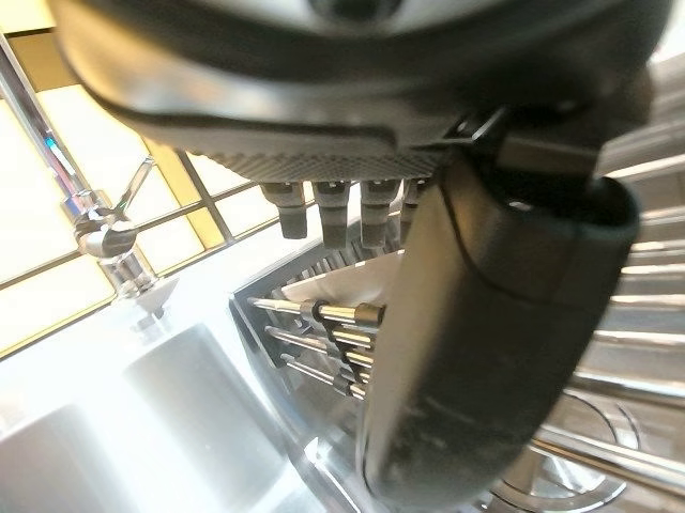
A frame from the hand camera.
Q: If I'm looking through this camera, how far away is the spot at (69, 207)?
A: 29.5cm.
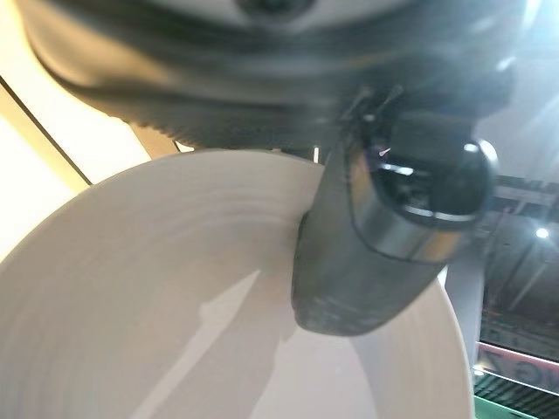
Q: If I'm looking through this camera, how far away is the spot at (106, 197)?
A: 7.4cm.
